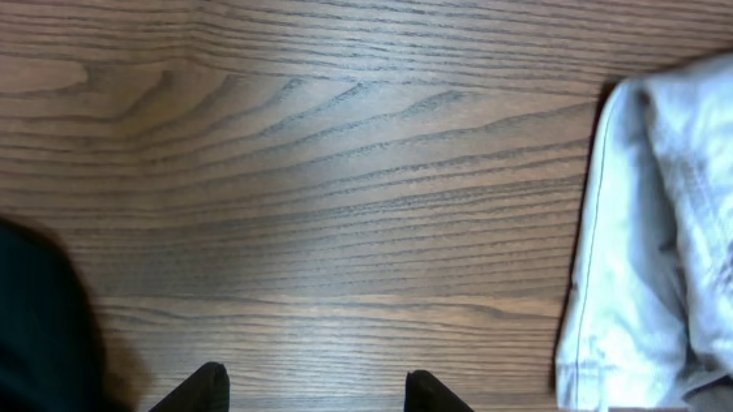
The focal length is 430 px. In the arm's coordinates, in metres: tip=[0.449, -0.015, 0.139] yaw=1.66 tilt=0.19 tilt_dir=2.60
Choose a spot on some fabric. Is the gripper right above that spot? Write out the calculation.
Fabric: at (647, 346)
Spot straight below the gripper: (288, 217)
Offset right in the picture ≈ 0.237 m
Offset up in the picture ≈ -0.089 m
Picture right, in the arm's axes = (cos(yaw), sin(yaw)) = (cos(1.66), sin(1.66)) = (-0.089, 0.996)
Picture up, in the arm's axes = (-sin(yaw), cos(yaw)) = (-0.996, -0.089)
Move = offset right * picture right + offset up * picture up = 0.237 * (-0.089, 0.996) + (-0.089) * (-0.996, -0.089) = (0.068, 0.244) m
Goal = tip + move = (0.449, -0.015) + (0.068, 0.244) = (0.517, 0.229) m
Distance to move = sqrt(0.068^2 + 0.244^2) = 0.253 m
Lined up (within 0.02 m)? 0.253 >= 0.02, so no
